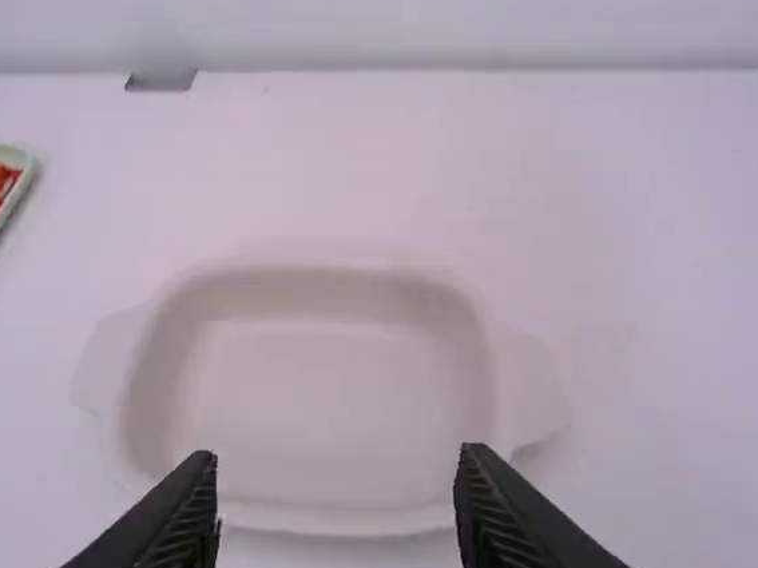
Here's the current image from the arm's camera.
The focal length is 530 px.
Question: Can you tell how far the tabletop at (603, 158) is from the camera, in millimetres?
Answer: The tabletop at (603, 158) is at a depth of 401mm.

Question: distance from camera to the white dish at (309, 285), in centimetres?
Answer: The depth of the white dish at (309, 285) is 31.1cm.

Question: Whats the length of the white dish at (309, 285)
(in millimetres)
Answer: At its longest, the white dish at (309, 285) measures roughly 254mm.

